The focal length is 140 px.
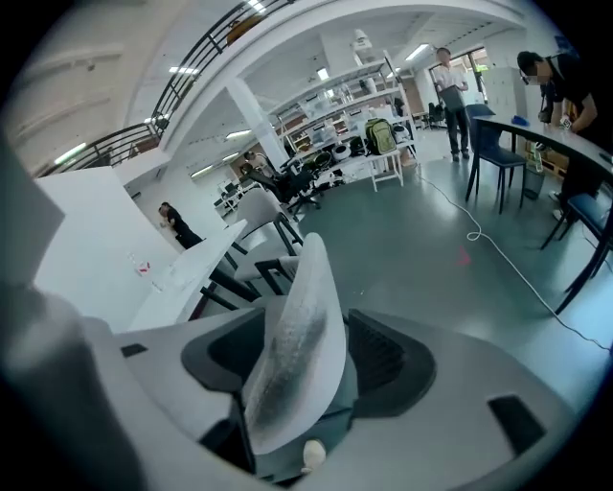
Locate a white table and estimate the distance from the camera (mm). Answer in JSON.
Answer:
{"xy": [187, 278], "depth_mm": 418}

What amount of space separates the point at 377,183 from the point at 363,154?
568 mm

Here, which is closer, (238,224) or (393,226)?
(238,224)

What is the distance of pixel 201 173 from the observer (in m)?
4.372

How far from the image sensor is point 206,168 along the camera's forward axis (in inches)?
173.26

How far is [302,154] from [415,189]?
1.779 meters

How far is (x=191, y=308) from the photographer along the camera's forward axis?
296mm

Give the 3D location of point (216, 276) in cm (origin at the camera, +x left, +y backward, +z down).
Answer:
(39.2, -57.1, 15.4)

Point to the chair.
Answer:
(302, 288)

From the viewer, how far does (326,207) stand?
2034 mm

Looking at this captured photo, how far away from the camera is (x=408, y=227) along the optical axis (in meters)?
1.095

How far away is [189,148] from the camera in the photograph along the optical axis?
297.6 cm

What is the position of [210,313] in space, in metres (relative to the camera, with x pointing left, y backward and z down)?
(1.149, -1.454, 0.857)

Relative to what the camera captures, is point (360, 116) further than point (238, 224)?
Yes

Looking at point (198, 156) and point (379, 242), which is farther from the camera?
point (198, 156)

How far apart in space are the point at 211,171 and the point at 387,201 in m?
6.141

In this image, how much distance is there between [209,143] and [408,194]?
545.8 centimetres

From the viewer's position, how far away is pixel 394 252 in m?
1.011

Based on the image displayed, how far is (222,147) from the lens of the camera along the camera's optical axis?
4.375m
